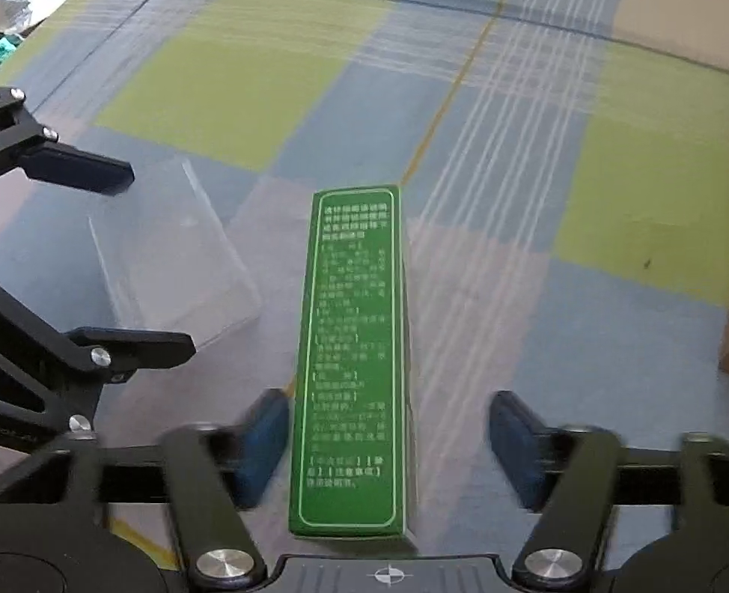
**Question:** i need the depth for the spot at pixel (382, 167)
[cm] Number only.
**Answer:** 26.1

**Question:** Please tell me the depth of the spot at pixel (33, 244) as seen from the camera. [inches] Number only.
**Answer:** 10.7

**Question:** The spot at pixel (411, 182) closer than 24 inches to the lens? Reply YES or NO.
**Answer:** YES.

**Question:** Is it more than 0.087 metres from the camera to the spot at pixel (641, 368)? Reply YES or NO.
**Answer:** YES.

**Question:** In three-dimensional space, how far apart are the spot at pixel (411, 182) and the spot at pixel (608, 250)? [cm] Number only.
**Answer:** 9.4

